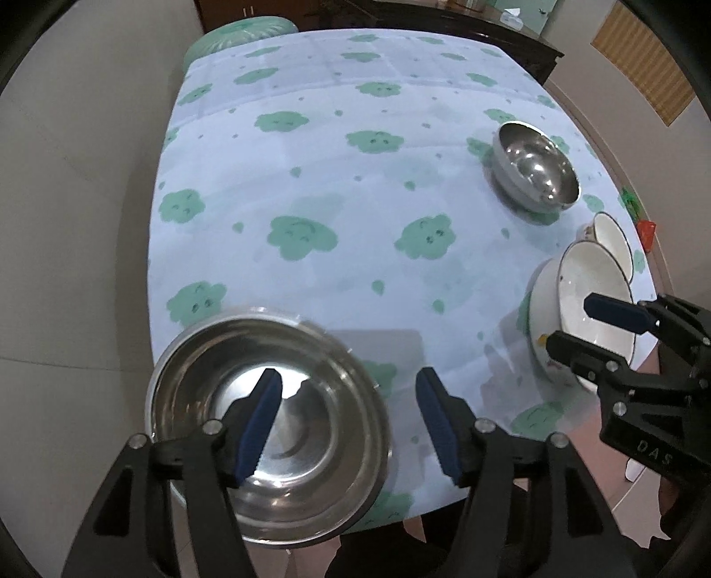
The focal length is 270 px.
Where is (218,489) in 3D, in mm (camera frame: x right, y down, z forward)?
(-31, 45, 49)

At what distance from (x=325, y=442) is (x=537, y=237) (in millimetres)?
322

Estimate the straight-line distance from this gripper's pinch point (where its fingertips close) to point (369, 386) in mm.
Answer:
44

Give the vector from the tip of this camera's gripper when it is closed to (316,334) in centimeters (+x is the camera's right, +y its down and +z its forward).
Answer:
(-2.0, -1.6, 4.1)

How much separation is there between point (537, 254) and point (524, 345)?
0.111 metres

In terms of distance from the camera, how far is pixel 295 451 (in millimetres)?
205

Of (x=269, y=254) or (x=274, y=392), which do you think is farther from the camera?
(x=269, y=254)

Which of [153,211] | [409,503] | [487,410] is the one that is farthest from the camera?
[153,211]

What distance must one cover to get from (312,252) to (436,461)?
22.3 centimetres

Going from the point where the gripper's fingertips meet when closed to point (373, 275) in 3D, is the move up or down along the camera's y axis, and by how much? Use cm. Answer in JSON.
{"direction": "up", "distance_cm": 6.0}

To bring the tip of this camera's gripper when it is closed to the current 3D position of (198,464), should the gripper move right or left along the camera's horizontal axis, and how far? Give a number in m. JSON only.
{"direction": "left", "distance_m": 0.040}

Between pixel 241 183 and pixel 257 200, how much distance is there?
0.033 metres

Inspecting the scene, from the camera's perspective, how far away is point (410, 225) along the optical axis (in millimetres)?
258

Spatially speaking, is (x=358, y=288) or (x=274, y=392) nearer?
(x=274, y=392)

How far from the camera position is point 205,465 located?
2.21 inches

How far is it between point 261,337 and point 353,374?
0.072 metres

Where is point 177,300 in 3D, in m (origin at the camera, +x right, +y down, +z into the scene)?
(-0.168, -0.003, 0.232)

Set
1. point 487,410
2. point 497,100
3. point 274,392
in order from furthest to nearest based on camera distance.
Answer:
point 497,100
point 487,410
point 274,392

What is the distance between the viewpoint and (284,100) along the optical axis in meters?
0.294

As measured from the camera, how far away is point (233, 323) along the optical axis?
6.80 inches

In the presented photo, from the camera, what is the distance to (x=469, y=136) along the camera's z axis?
11.52 inches

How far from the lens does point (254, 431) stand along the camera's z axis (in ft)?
0.265

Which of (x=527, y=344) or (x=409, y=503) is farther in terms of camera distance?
(x=527, y=344)

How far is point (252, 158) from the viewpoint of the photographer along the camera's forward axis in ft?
0.883

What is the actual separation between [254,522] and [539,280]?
33.7 cm

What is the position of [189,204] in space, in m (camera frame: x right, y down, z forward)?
(-0.176, -0.111, 0.253)

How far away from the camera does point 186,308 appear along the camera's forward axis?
23.1cm
